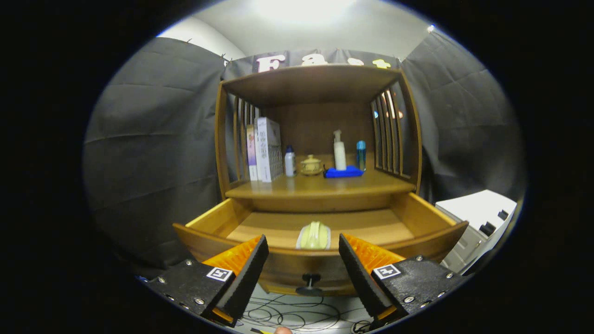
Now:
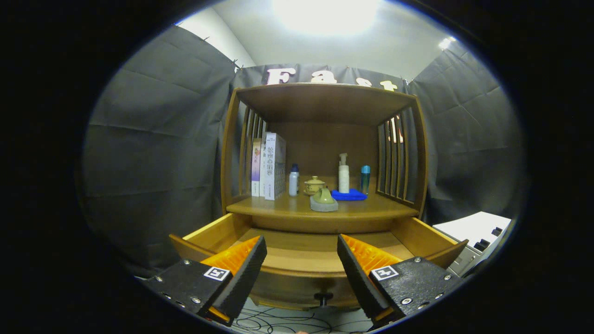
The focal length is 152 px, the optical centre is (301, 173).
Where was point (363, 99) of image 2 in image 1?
[351, 77]
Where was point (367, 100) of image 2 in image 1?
[355, 78]
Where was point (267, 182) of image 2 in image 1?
[263, 165]
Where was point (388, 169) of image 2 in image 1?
[383, 144]
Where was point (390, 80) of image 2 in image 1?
[382, 59]
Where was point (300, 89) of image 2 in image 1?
[286, 73]
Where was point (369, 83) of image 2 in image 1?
[361, 63]
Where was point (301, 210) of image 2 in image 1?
[299, 190]
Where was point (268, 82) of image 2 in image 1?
[258, 71]
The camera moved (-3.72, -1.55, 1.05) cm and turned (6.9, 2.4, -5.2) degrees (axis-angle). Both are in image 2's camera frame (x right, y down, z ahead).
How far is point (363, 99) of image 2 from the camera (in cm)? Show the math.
Match in image 1: (351, 77)
Lens distortion: too large to triangulate
Depth by eye ≈ 38.0 cm
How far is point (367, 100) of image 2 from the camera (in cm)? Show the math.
Match in image 1: (355, 78)
Lens distortion: too large to triangulate
Depth by eye ≈ 38.4 cm
